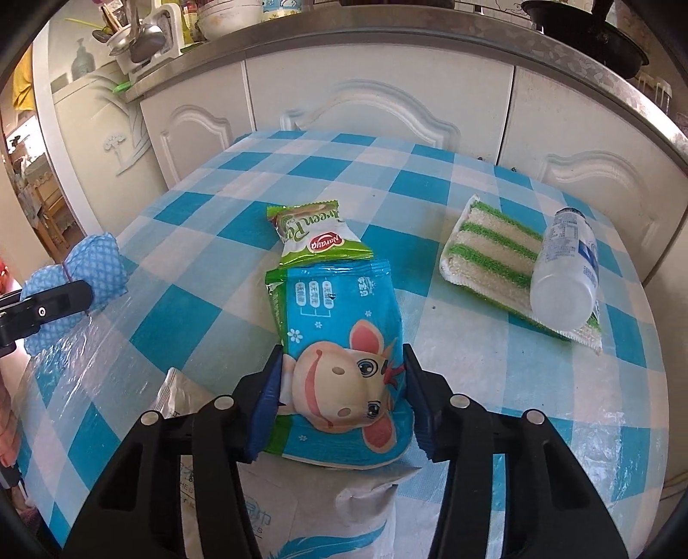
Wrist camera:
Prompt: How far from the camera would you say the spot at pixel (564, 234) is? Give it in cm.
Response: Roughly 10.9cm

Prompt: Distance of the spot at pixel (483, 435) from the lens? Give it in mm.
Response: Roughly 58mm

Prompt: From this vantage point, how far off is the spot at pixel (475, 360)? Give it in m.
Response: Roughly 0.130m

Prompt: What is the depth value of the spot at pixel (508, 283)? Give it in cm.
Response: Roughly 13.6cm

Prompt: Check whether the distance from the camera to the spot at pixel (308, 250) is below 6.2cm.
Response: No

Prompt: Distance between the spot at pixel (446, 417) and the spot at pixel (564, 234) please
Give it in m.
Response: Roughly 0.121m

